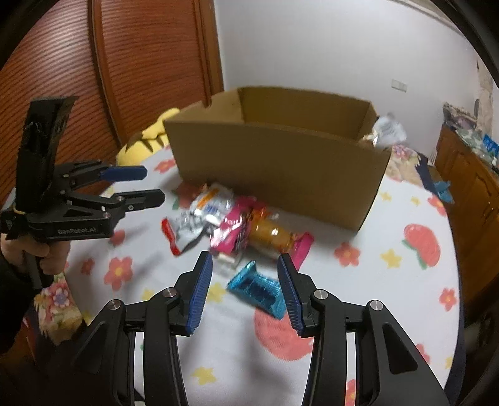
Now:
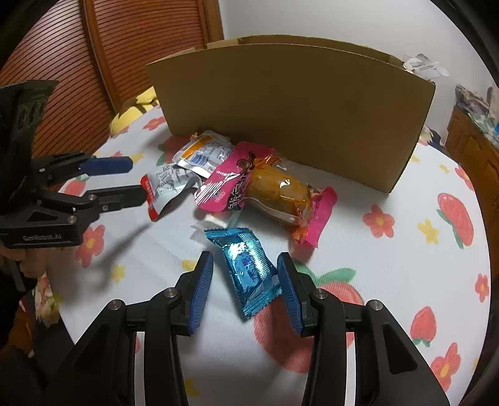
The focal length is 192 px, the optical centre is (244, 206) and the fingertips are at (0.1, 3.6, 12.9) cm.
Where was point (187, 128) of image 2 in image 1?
[198, 179]
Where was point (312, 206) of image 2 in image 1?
[294, 247]
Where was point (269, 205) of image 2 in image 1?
[264, 247]
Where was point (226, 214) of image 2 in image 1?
[234, 253]
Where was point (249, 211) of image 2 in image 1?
[250, 251]
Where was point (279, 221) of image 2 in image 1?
[271, 257]
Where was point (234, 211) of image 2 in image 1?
[240, 251]
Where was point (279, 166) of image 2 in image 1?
[271, 218]
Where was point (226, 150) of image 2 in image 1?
[231, 201]
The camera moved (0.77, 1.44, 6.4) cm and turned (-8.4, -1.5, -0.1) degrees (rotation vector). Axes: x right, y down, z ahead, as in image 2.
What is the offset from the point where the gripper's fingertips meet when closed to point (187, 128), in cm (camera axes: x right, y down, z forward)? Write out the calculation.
Same point in image 1: (198, 179)
Lens distortion: too large to triangulate
Depth by eye ≈ 24.1 cm
Right of the camera ≈ -7.7 cm
Down from the camera ≈ -10.7 cm
Offset = (right, down, depth) - fingertips = (-7.7, -10.7, 24.1) - (0.1, 3.6, 12.9) = (-7.8, -14.3, 11.2) cm
Between the fingers? no
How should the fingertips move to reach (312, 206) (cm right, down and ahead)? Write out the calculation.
Same point in image 1: (294, 247)
Lens distortion: too large to triangulate
Depth by eye ≈ 13.9 cm
Right of the camera ≈ 5.1 cm
Down from the camera ≈ 0.0 cm
Offset = (right, down, depth) - fingertips = (5.1, 0.0, 13.9) - (0.1, 3.6, 12.9) = (5.0, -3.6, 1.0) cm
Between the fingers? no
